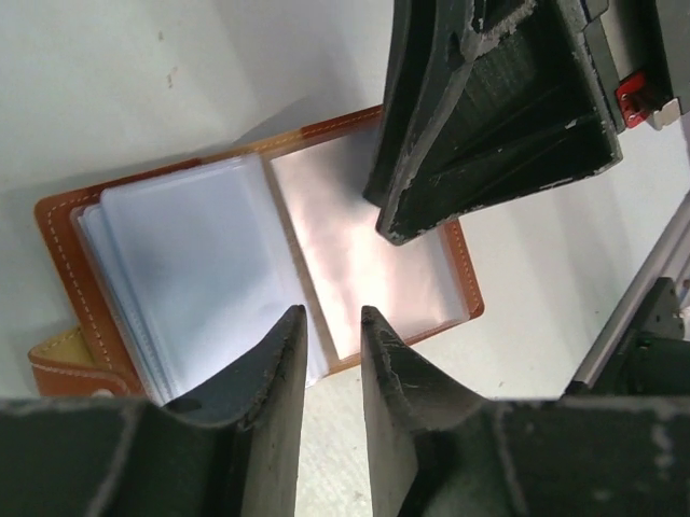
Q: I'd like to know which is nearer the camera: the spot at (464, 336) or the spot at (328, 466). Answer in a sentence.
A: The spot at (328, 466) is closer.
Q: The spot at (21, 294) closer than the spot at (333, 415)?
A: Yep.
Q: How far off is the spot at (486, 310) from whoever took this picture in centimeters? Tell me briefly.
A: Roughly 28.0 centimeters from the viewpoint.
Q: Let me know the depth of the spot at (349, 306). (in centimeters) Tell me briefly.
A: Roughly 19.8 centimeters from the viewpoint.
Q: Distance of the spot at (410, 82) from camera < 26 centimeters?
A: Yep.
